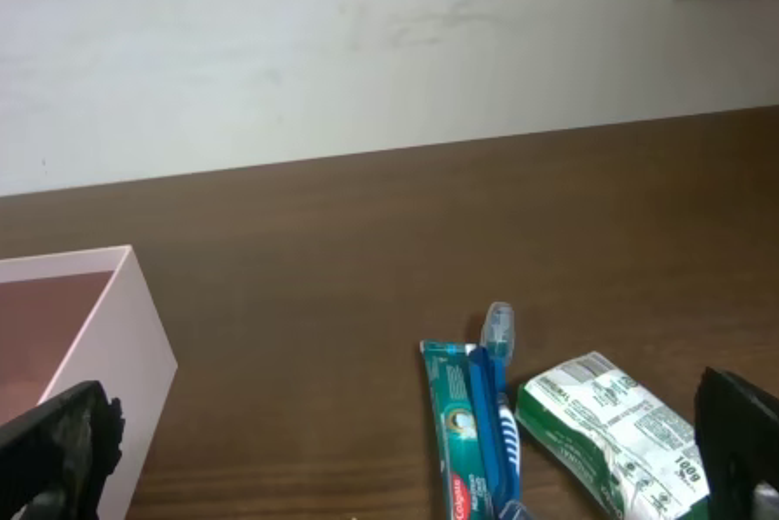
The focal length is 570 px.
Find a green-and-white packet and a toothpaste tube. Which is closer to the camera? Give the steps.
Green-and-white packet: at (621, 440), depth ≈ 24.6 cm
Toothpaste tube: at (447, 355), depth ≈ 33.2 cm
Depths: 24.6 < 33.2
Closer to the camera: green-and-white packet
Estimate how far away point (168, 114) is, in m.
0.596
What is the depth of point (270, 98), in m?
0.594
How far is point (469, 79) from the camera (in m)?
0.597
